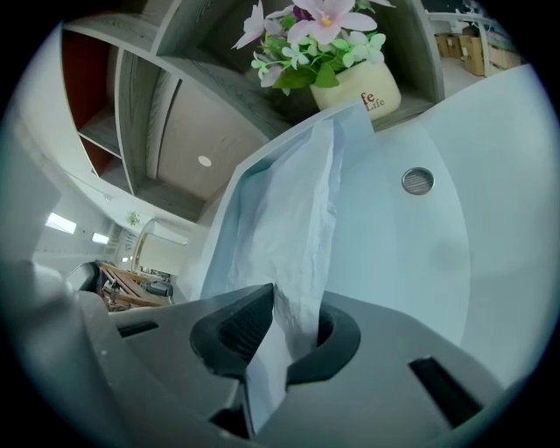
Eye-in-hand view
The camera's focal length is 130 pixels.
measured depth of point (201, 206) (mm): 636
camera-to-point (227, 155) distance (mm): 368
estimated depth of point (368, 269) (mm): 94
